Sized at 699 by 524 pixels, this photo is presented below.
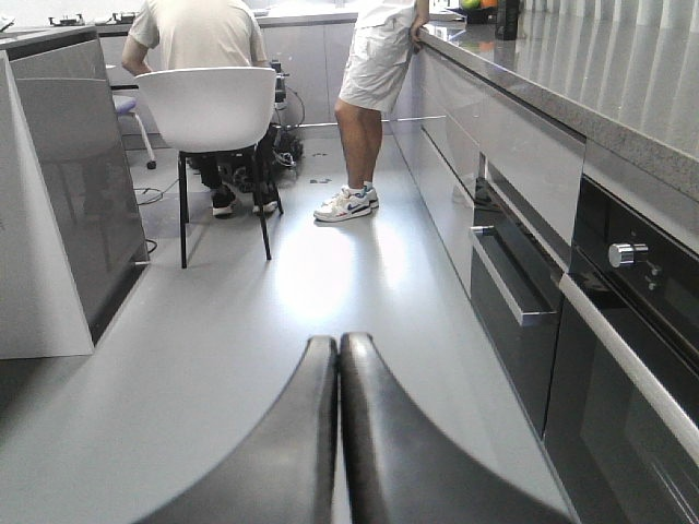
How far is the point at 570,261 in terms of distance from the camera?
0.908 metres

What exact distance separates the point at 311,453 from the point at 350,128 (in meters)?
2.387

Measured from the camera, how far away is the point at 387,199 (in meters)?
2.780

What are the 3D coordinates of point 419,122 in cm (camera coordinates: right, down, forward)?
(38.5, -53.8, 248.3)

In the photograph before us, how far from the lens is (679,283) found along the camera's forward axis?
619 millimetres

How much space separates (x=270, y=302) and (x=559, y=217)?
1206 millimetres

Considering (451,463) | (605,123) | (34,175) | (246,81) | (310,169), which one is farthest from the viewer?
(310,169)

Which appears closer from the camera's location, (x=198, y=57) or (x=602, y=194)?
(x=602, y=194)

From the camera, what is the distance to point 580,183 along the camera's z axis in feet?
2.758

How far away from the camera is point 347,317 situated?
5.957ft

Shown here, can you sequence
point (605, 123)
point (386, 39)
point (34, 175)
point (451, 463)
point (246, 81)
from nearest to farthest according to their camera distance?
point (451, 463) → point (605, 123) → point (34, 175) → point (246, 81) → point (386, 39)

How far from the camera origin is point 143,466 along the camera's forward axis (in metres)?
1.300

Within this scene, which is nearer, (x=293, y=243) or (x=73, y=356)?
(x=73, y=356)

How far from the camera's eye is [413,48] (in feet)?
7.445

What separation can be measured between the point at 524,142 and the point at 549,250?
22.6 centimetres

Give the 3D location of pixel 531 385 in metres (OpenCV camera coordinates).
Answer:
(0.434, 0.326, 1.209)

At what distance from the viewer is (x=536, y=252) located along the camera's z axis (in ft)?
3.561

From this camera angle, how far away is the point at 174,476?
4.157ft

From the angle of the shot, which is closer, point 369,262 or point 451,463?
point 451,463

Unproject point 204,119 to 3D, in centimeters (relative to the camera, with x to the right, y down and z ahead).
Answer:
(-50.2, -45.9, 206.6)

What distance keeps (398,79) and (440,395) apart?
4.628 ft

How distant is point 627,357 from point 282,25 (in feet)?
11.130

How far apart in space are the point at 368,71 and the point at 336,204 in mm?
647
